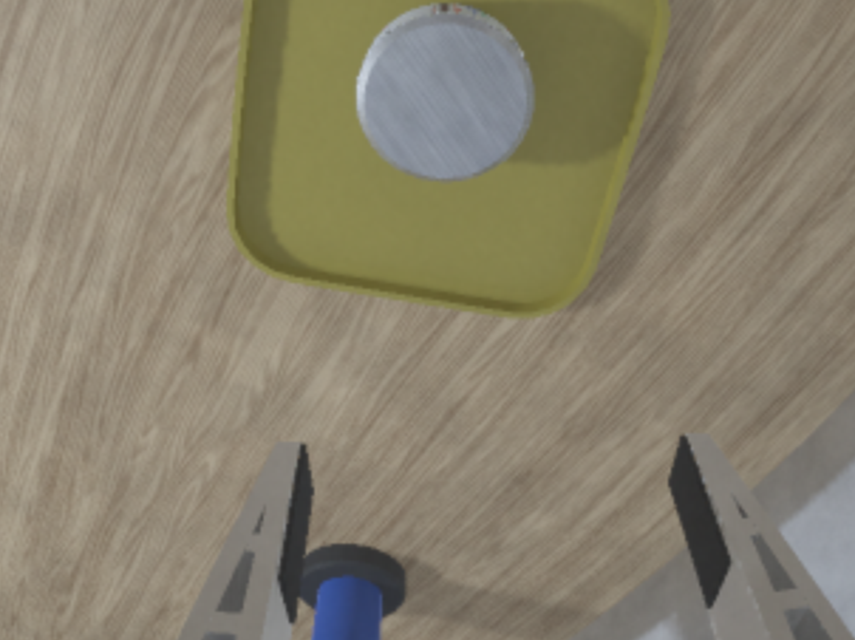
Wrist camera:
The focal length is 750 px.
Ignoring sideways offset, the can seen at column 445, row 94 is ahead of the fingertips along the approach axis by 243mm.
In the left-right direction, the tray seen at column 389, row 219 is displaced from the claw by 35mm left.
The Euclidean distance from the gripper fingertips to pixel column 239, row 205 is 315mm.
The along-axis distance from the fingertips to the tray seen at column 389, row 219 works out to 278mm.
Seen from the wrist camera, the can seen at column 445, row 94 is offset from the fingertips by 4mm left.
Looking down the gripper's axis, the fingertips are behind pixel column 210, row 403 by 283mm.
